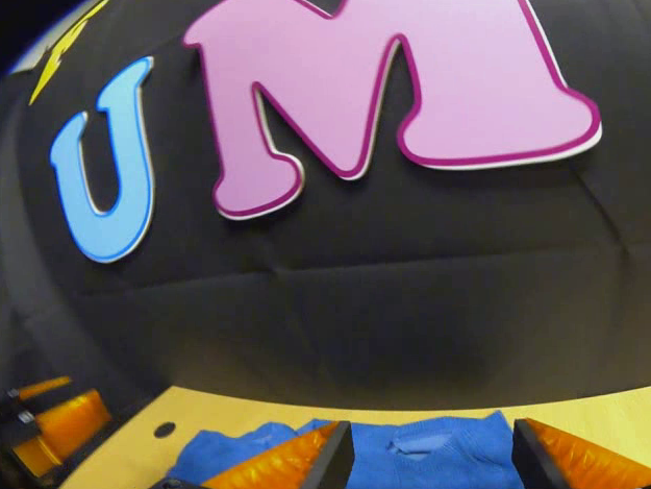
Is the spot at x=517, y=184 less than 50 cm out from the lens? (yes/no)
yes
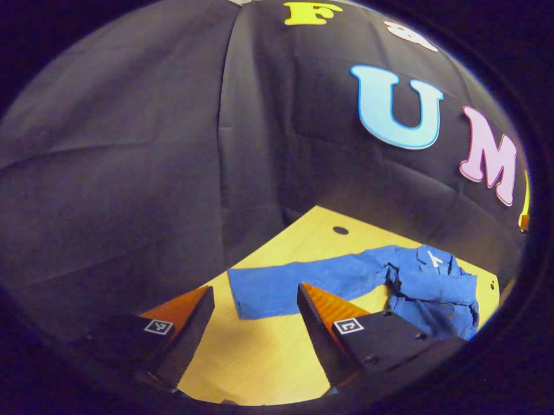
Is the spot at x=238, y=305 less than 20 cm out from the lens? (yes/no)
no
